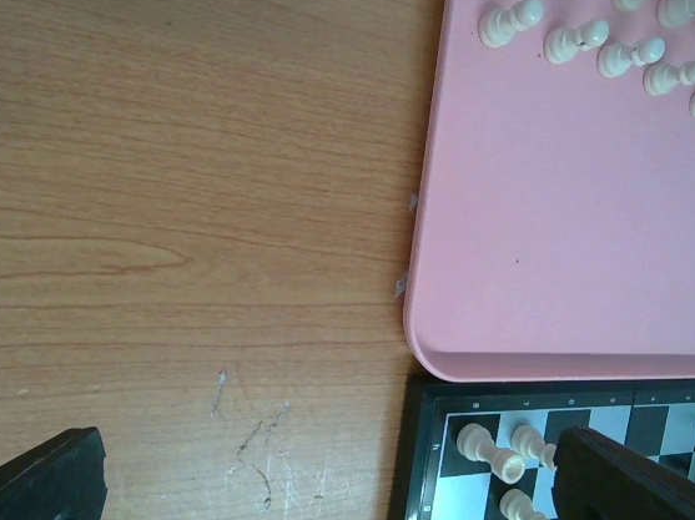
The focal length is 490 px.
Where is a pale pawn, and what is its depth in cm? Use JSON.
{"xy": [498, 25], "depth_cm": 21.5}
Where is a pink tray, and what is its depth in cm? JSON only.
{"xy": [570, 258], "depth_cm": 26.2}
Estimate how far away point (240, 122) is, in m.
0.194
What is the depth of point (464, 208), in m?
0.234
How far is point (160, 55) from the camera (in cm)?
18.0
